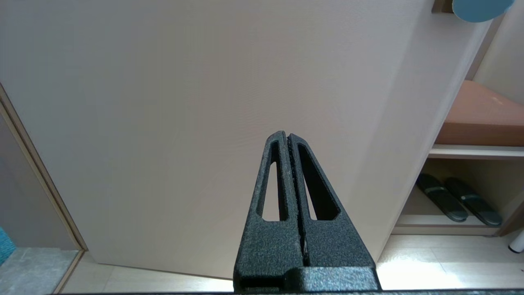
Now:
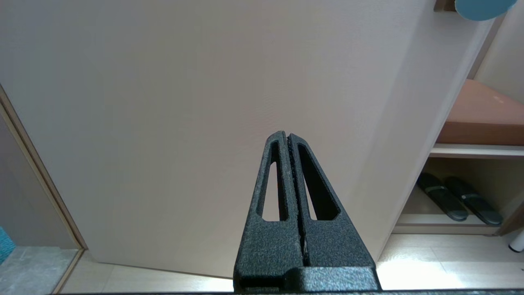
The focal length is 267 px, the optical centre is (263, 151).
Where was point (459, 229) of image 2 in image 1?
[459, 230]
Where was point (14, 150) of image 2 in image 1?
[15, 151]
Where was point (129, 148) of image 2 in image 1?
[130, 149]
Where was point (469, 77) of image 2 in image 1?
[467, 78]
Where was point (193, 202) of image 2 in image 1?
[193, 203]
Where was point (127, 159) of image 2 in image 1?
[127, 160]
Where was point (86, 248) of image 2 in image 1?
[86, 249]
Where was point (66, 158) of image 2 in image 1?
[66, 159]
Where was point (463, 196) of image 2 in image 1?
[463, 197]
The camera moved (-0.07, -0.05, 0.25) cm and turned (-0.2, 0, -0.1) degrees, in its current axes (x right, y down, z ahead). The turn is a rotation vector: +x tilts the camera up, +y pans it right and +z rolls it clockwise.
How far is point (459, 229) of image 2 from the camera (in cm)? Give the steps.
Match in image 1: (459, 230)
Lens distortion: small
Without the rotation = (459, 230) rotated by (0.2, 0, 0.1) degrees = (459, 229)
Disparity in x = 459 − 459 = 0 px, too small to triangulate
Depth by eye ≈ 112.9 cm
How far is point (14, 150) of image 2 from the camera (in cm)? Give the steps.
Match in image 1: (15, 151)
Lens distortion: small
Without the rotation = (15, 151) rotated by (0.2, 0, 0.1) degrees = (15, 150)
Disparity in x = 15 − 14 = 1 px, too small to triangulate
Depth by eye ≈ 68.9 cm
